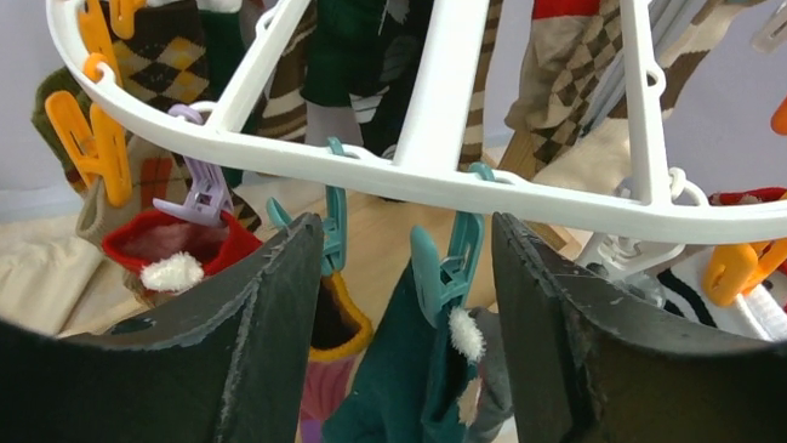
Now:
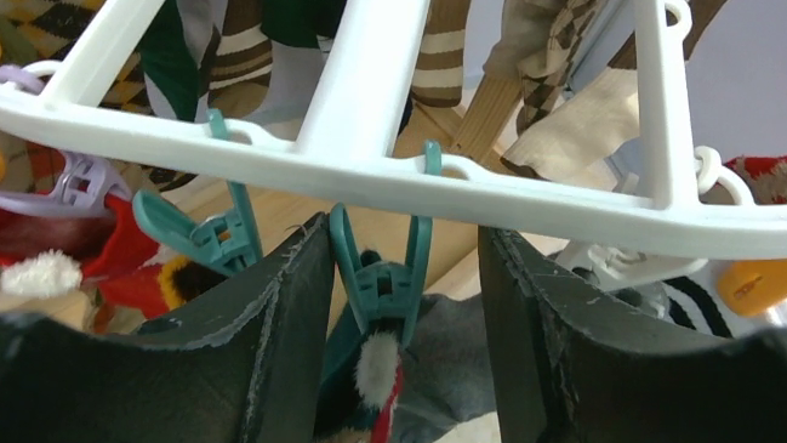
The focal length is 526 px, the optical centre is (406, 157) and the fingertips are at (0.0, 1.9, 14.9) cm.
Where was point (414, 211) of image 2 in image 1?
[475, 209]
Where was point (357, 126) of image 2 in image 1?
[434, 148]
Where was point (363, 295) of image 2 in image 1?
[438, 283]
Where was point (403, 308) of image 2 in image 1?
[464, 289]
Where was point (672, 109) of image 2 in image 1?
[647, 138]
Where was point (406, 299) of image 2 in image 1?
[463, 281]
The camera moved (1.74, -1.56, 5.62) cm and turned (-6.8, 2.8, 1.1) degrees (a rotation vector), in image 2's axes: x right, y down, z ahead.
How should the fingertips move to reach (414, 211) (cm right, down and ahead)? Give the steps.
In image 1: (475, 209)
Lens distortion: small
With the camera's turn undone = (475, 209) rotated by (6.8, -2.8, -1.1) degrees = (449, 145)
Shift in y = 145 - 211 = -66 px
Pixels from centre = 145 - 157 = -12 px
Depth = (focal length * move down - pixels from centre * move ahead) / shift = (526 * (-1.56) - (-12) * 5.62) / (-66) = (-820.56 - (-67.44)) / (-66) = -753.12 / (-66) = 11.4 cm
Right of the camera = (x - centre x) * depth / focal length = (414 - 406) * 11.4 / 526 = 0.2 cm
Down from the camera = (y - centre y) * depth / focal length = (211 - 157) * 11.4 / 526 = 1.2 cm
From the fingertips = (right, down, depth) - fingertips = (0.2, 1.2, 11.4) - (0.0, 1.9, 14.9) = (0.2, -0.7, -3.5) cm
Between the fingers? no
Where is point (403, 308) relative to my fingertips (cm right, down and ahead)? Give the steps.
In image 1: (464, 289)
Lens distortion: small
With the camera's turn undone = (464, 289) rotated by (6.8, -2.8, -1.1) degrees = (439, 223)
Shift in y = 223 - 308 = -85 px
Pixels from centre = 223 - 157 = 66 px
Depth = (focal length * move down - pixels from centre * move ahead) / shift = (526 * (-1.56) - 66 * 5.62) / (-85) = (-820.56 - 370.92) / (-85) = -1191.48 / (-85) = 14.0 cm
Right of the camera = (x - centre x) * depth / focal length = (403 - 406) * 14.0 / 526 = -0.1 cm
Down from the camera = (y - centre y) * depth / focal length = (308 - 157) * 14.0 / 526 = 4.0 cm
From the fingertips = (right, down, depth) - fingertips = (-0.1, 4.0, 14.0) - (0.0, 1.9, 14.9) = (-0.1, 2.1, -0.9) cm
Between the fingers? yes
